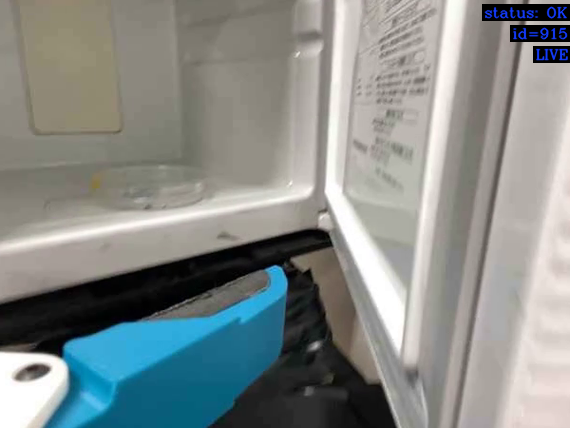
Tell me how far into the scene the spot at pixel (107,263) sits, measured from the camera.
About 27.3 cm
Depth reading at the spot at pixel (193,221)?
About 30.8 cm
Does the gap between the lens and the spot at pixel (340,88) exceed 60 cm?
No
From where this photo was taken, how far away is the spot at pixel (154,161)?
About 54.7 cm
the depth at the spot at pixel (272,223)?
About 36.7 cm
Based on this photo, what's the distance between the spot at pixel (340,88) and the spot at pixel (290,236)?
About 13.9 cm
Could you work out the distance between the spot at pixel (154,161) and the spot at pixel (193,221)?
About 26.9 cm
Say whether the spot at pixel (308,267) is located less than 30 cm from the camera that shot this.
No
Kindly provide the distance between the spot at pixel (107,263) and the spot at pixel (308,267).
About 19.7 cm
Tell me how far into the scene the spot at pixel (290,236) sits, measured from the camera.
About 40.3 cm
